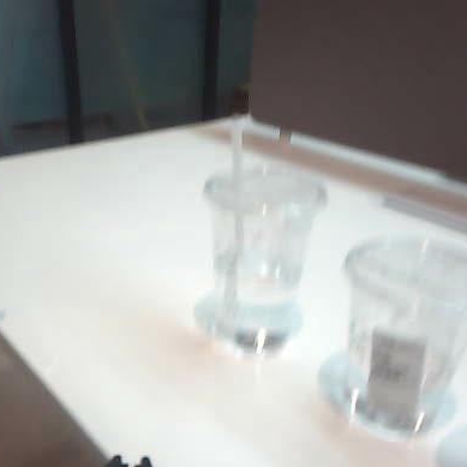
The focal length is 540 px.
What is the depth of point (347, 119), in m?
0.953
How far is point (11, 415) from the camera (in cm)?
144.8
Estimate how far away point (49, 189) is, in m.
0.825
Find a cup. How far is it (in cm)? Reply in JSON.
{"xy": [265, 208], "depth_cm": 39.3}
